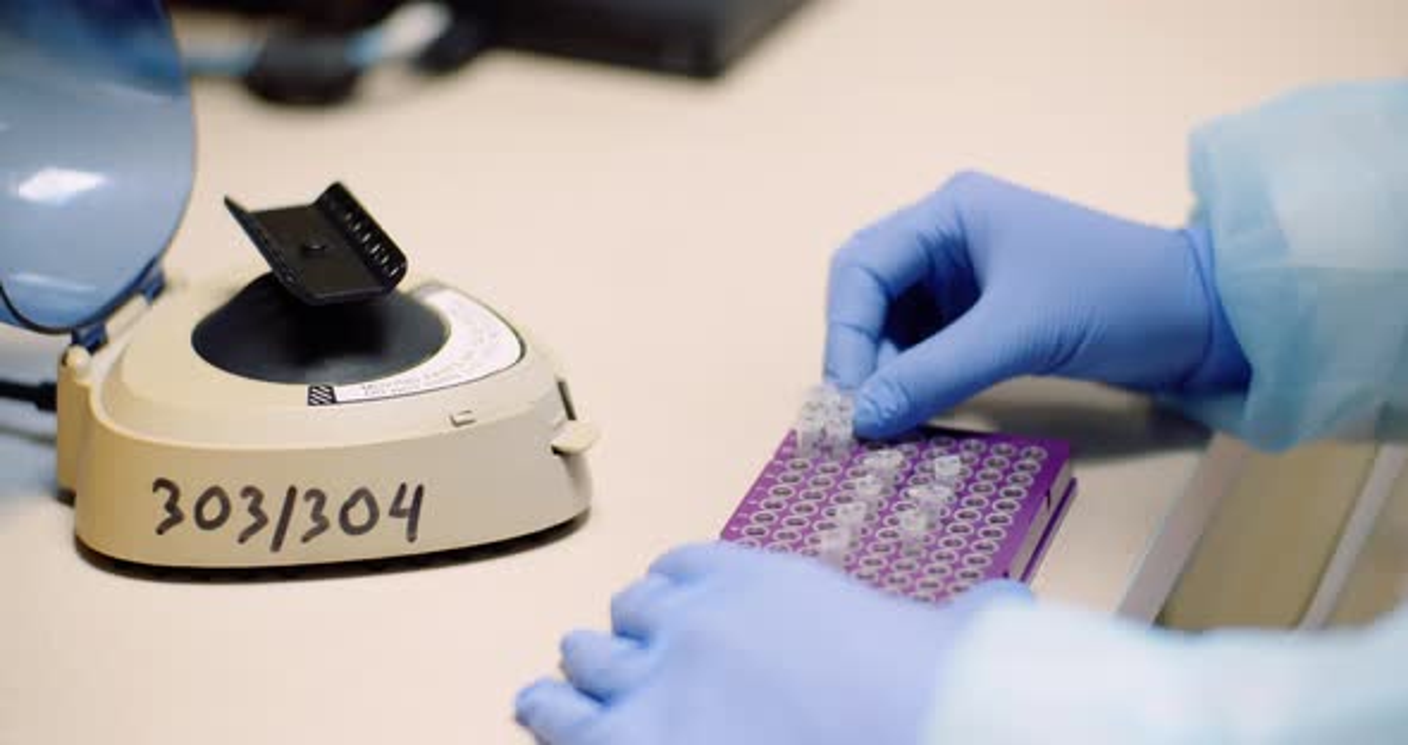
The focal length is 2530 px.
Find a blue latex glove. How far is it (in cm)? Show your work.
Location: (1017, 304)
Opposite edges: (831, 309), (1218, 304)
Span in the image = √((1218 - 831)² + (309 - 304)²) = 387 px
Physical span ≈ 12.7 cm
Distance = focal length · physical span / span in the image = 2530 · 12.7 / 387 = 83.0 cm
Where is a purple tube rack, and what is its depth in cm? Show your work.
Location: (953, 543)
Opposite edges: (729, 519), (1070, 502)
Span in the image = √((1070 - 729)² + (519 - 502)²) = 341 px
Physical span ≈ 10.1 cm
Distance = focal length · physical span / span in the image = 2530 · 10.1 / 341 = 74.9 cm
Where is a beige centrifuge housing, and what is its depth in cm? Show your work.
Location: (311, 447)
Opposite edges: (63, 442), (588, 442)
Span in the image = 588 - 63 = 525 px
Physical span ≈ 15.1 cm
Distance = focal length · physical span / span in the image = 2530 · 15.1 / 525 = 72.8 cm
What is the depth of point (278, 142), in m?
1.000
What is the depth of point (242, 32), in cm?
109.9
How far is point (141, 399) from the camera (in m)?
0.727
